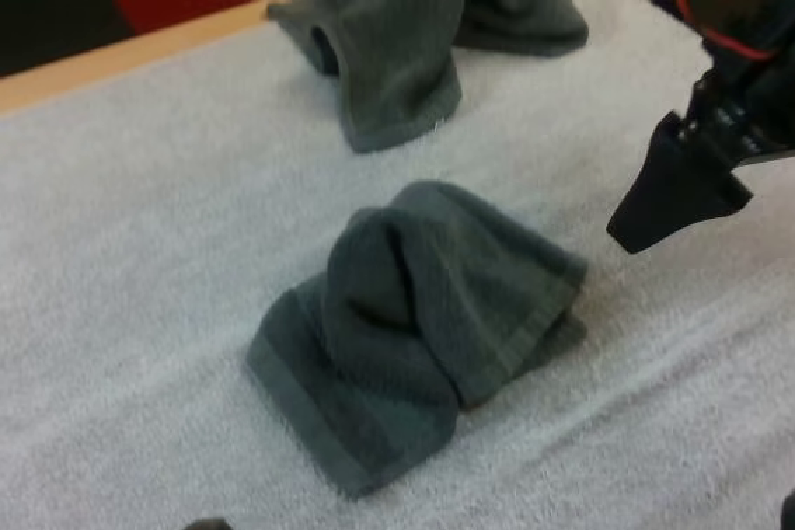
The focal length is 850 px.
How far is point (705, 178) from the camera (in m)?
0.396
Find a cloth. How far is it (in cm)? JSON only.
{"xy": [590, 529], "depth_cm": 45.7}
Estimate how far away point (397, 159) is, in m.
0.601
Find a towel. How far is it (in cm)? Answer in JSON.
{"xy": [440, 300], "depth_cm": 46.7}
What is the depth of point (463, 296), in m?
0.479
